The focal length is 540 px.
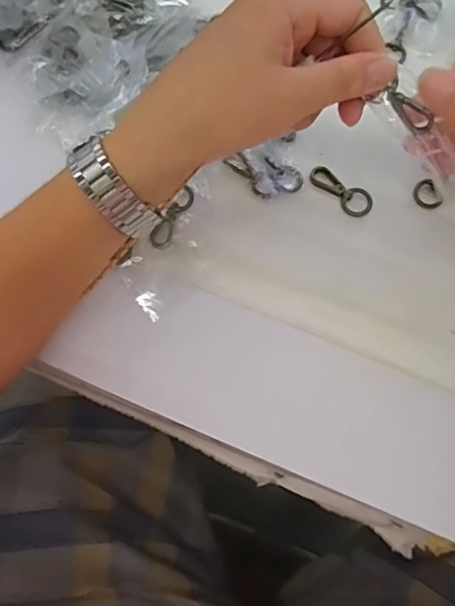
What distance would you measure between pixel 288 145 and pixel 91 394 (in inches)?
9.08

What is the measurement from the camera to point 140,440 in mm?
516

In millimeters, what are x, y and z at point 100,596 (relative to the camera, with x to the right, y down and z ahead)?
(-96, 223, 442)

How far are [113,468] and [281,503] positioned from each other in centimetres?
50.8

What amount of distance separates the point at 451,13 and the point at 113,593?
1.775ft

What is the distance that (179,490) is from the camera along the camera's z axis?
529 mm

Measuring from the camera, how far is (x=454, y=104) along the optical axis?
0.264 m

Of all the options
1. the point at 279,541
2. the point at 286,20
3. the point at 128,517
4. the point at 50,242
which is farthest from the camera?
the point at 279,541

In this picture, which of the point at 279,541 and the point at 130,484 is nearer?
the point at 130,484

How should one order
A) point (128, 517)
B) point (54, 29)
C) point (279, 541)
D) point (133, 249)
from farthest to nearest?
point (279, 541) > point (128, 517) > point (54, 29) > point (133, 249)

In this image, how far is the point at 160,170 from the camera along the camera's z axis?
0.944 feet

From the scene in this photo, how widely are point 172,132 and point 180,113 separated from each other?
1.1 centimetres

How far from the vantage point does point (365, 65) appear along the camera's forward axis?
0.900 feet

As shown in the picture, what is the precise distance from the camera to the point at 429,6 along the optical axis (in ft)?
1.376

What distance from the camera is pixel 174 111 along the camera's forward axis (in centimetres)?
27.1

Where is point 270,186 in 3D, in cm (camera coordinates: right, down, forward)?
(3.2, -8.6, 38.4)

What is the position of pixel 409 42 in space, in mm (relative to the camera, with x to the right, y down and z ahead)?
(151, -216, 417)

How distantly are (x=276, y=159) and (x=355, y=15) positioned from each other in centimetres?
13.1

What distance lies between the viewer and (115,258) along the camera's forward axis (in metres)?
0.363

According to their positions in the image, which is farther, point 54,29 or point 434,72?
point 54,29

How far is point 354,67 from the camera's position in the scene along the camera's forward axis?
0.890 ft

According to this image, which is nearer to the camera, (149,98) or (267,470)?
(149,98)

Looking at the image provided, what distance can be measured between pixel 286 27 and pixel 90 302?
8.31 inches
